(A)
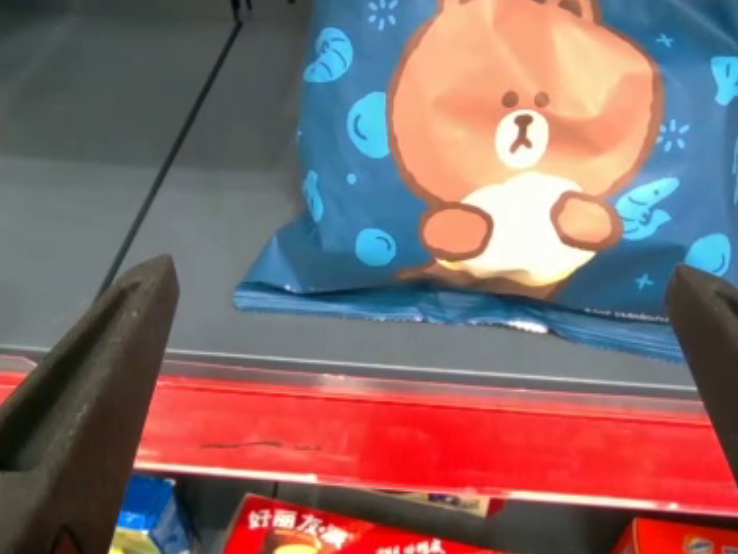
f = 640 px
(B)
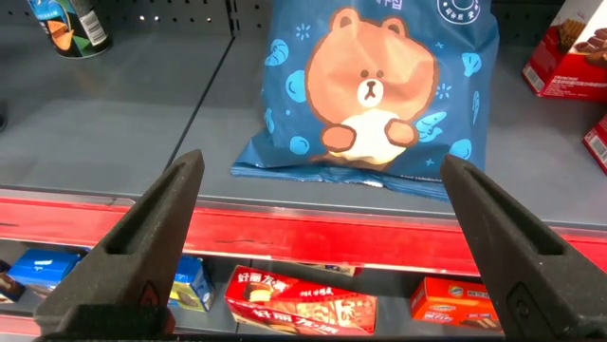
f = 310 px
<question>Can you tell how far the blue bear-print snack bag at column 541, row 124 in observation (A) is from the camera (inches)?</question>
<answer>6.9 inches</answer>
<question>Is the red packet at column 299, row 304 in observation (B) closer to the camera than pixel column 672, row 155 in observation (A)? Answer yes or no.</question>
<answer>no</answer>
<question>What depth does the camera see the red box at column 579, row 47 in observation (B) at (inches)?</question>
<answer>10.1 inches</answer>
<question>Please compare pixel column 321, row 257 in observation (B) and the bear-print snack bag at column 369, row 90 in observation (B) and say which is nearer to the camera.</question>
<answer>the bear-print snack bag at column 369, row 90 in observation (B)</answer>
